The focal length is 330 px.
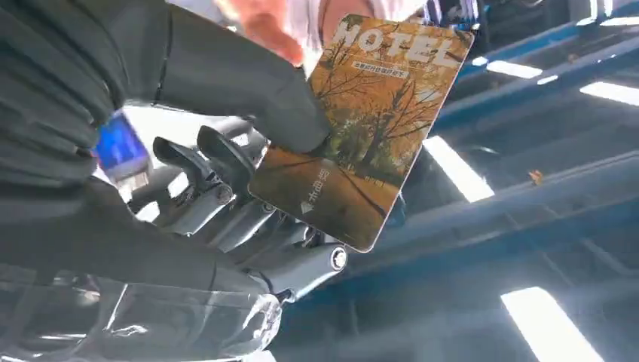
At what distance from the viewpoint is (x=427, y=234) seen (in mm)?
2438
